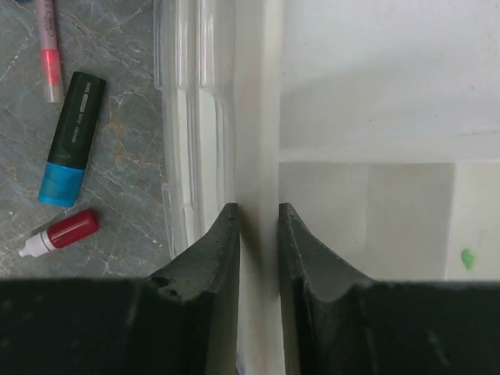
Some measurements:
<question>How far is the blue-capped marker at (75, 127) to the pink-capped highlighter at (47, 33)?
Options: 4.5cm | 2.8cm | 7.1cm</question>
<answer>7.1cm</answer>
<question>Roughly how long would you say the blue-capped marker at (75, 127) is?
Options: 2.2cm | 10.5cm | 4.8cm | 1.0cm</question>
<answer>10.5cm</answer>
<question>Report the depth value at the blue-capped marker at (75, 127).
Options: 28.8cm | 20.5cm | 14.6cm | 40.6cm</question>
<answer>28.8cm</answer>
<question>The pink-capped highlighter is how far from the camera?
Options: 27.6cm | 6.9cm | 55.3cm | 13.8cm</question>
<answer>27.6cm</answer>
